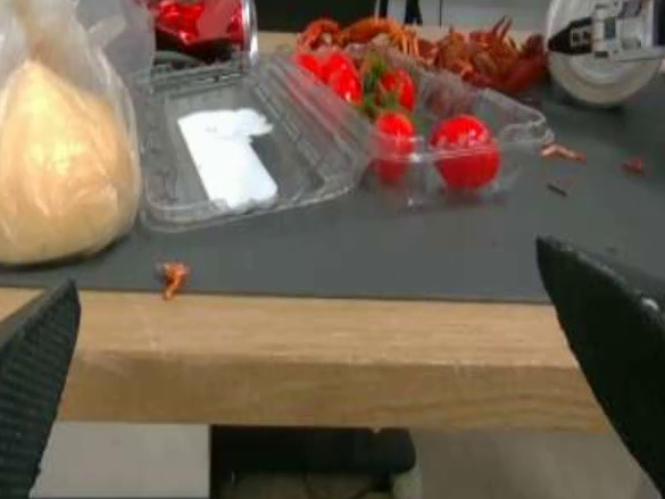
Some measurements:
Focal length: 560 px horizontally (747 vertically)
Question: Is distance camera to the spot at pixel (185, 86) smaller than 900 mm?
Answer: Yes

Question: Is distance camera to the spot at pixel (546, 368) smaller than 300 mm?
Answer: Yes

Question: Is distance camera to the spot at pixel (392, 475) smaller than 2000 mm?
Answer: Yes

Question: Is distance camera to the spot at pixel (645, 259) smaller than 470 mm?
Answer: Yes

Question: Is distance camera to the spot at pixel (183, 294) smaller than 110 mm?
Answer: No

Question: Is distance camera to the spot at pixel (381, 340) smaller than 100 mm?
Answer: No

